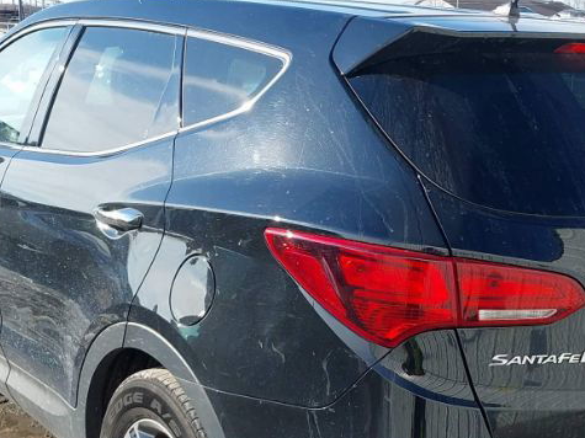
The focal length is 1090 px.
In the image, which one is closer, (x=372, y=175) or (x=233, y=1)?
(x=372, y=175)

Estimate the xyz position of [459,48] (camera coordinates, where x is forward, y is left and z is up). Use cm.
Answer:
(283, -43, 44)

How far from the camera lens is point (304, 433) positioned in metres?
2.58

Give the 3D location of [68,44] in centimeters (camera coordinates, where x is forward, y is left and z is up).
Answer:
(410, 81, 63)

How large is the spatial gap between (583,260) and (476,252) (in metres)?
0.27

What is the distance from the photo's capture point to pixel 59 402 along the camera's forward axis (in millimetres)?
3729

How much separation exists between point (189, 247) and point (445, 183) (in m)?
0.77

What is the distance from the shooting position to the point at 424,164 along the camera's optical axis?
103 inches

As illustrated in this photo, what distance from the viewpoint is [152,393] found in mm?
3081

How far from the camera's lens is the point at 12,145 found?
4.14m

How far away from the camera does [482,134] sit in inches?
106

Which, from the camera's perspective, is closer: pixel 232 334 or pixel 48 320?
pixel 232 334

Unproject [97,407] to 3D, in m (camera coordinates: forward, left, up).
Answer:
(3.52, 0.63, -0.61)

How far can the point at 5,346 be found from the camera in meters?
4.16

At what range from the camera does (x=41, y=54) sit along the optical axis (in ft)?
14.2

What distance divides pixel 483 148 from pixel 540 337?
49cm

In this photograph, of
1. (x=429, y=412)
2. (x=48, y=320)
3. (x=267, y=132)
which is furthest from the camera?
(x=48, y=320)

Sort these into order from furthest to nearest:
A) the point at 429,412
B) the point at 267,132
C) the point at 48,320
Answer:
1. the point at 48,320
2. the point at 267,132
3. the point at 429,412

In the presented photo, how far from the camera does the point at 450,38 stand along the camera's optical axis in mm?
2817

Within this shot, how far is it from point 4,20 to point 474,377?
38.5 meters

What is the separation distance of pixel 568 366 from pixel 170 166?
4.23 ft

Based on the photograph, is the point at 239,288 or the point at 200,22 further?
the point at 200,22

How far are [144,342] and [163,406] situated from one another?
0.19 meters
